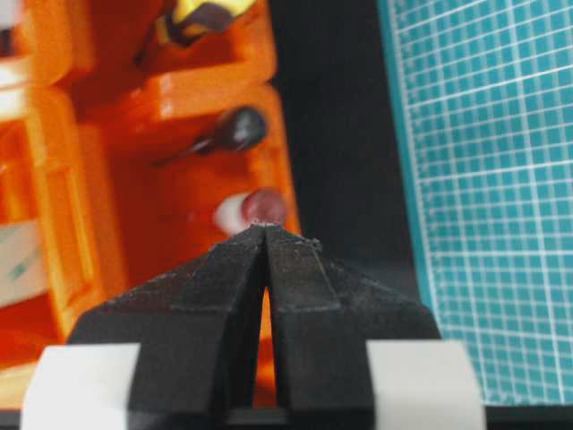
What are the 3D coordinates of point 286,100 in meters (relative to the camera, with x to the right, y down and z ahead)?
(0.008, -0.092, 0.475)

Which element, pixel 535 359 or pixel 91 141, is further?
pixel 535 359

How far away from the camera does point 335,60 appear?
42.8 cm

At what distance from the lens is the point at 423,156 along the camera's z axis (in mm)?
380

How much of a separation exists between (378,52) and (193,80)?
0.593ft

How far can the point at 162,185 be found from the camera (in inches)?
15.72

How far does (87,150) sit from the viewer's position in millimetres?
231

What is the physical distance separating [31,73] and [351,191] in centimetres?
27.1

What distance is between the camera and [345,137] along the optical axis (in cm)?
43.2

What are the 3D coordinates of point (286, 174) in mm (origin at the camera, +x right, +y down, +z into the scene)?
(5, -18, 272)

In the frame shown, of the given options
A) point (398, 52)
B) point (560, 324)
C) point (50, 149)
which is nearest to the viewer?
point (50, 149)

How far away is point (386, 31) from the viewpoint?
0.388 m

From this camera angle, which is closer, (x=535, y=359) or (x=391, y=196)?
(x=535, y=359)

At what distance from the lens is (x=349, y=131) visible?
42.7 cm

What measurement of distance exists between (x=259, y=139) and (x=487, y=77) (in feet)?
0.559

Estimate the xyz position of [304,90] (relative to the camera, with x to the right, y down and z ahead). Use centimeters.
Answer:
(2.3, -9.6, 45.6)

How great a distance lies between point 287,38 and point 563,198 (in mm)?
249

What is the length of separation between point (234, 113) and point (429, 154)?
178 millimetres

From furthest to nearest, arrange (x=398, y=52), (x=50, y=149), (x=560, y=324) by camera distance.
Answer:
(x=398, y=52) > (x=560, y=324) > (x=50, y=149)

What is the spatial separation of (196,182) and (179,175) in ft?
0.054

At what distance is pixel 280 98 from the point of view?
48.0 cm

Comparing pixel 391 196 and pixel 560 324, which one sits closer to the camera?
pixel 560 324

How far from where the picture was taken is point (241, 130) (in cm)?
23.9
